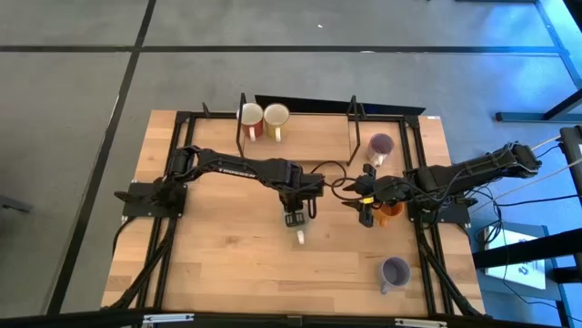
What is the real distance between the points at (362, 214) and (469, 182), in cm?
33.2
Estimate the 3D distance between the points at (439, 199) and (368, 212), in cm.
26.1
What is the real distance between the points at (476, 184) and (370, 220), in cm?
32.2
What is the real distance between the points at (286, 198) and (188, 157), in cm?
28.8
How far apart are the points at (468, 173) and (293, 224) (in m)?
0.474
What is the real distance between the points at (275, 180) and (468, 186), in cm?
56.4
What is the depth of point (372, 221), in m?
0.804
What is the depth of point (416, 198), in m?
0.716
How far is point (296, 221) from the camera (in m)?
0.843
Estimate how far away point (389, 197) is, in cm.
69.9
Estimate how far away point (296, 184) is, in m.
0.756
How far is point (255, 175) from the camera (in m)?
0.710
